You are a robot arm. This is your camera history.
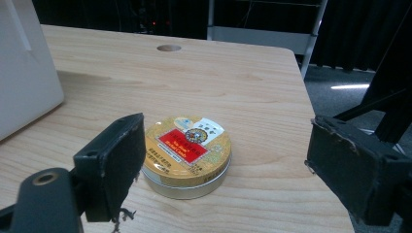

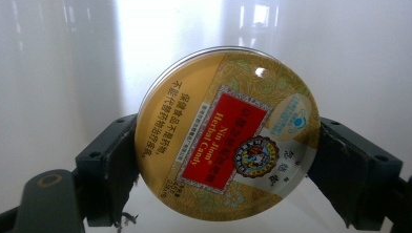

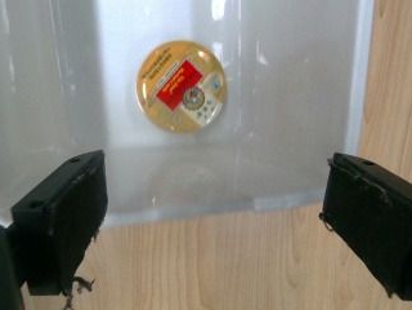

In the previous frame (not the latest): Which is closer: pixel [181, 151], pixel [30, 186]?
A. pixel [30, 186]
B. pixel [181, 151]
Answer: A
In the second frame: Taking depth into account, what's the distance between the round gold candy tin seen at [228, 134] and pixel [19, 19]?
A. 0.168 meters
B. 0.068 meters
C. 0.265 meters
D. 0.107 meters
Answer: A
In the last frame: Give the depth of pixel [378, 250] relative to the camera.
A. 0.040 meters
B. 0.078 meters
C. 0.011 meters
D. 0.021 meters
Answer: B
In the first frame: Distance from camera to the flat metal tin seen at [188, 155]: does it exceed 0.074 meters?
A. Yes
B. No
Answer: A
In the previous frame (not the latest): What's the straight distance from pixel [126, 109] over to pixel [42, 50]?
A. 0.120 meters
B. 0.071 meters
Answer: B
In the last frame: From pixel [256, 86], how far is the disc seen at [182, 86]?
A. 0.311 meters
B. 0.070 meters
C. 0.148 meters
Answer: B
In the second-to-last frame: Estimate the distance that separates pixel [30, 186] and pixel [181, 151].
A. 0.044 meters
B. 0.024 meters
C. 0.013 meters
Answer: A
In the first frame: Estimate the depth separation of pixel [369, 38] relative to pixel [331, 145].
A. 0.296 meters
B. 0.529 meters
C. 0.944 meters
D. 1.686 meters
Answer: D
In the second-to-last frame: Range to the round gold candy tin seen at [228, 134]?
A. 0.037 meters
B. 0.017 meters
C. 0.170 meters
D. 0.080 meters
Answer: D
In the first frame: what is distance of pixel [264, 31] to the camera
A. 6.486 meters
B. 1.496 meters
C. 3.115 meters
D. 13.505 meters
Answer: B
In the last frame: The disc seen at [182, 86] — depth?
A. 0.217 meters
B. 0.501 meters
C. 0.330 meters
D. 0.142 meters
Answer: A
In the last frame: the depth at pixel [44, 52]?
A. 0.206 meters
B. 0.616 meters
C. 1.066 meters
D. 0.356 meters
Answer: A
